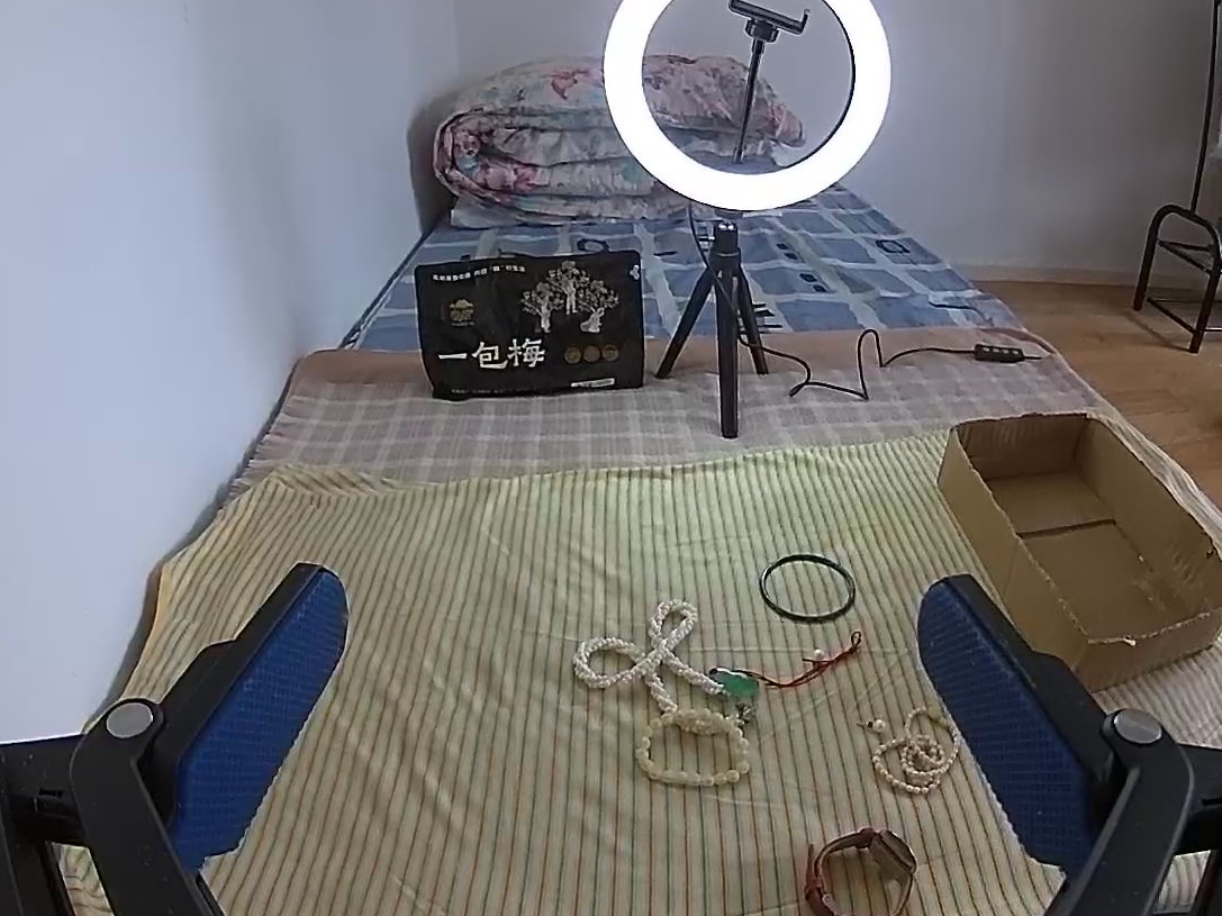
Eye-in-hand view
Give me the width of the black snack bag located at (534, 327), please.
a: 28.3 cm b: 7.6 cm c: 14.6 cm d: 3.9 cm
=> c: 14.6 cm
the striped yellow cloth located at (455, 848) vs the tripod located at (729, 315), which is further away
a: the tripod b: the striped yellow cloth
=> a: the tripod
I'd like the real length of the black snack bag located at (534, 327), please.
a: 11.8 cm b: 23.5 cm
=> b: 23.5 cm
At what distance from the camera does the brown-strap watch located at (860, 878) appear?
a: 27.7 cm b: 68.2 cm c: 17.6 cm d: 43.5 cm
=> a: 27.7 cm
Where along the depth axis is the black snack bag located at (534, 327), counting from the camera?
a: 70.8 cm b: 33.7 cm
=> a: 70.8 cm
